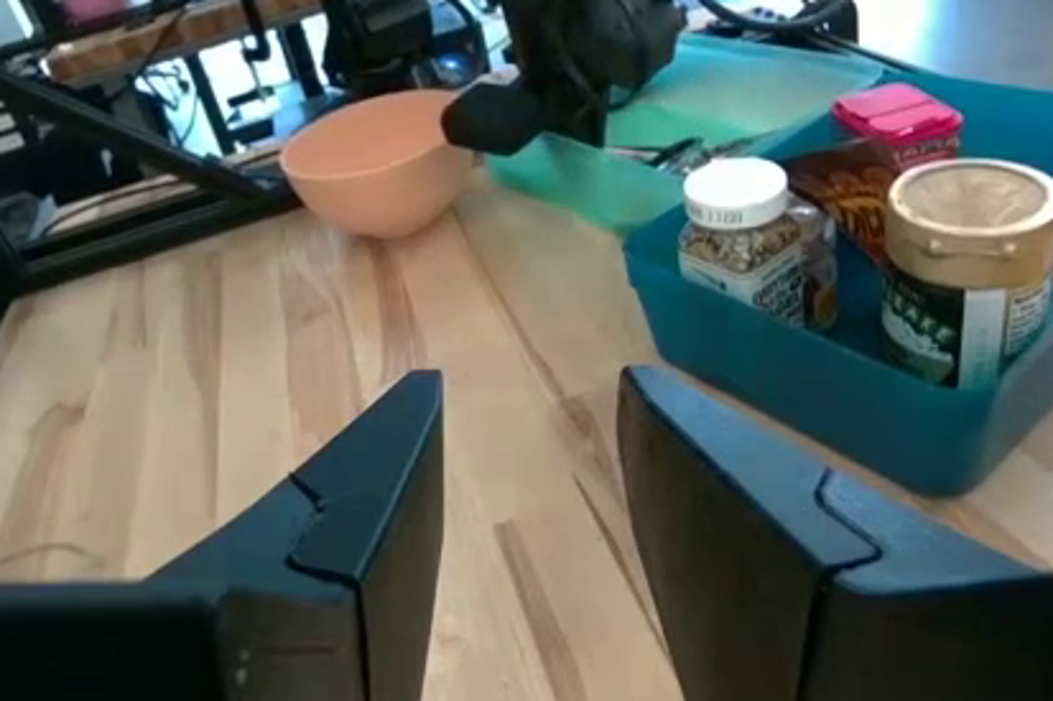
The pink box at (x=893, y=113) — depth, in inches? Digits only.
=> 17.4
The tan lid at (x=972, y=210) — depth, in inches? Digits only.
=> 12.3
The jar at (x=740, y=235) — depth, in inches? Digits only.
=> 14.2
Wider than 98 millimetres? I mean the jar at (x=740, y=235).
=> No
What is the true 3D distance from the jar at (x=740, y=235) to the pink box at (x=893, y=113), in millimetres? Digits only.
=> 153
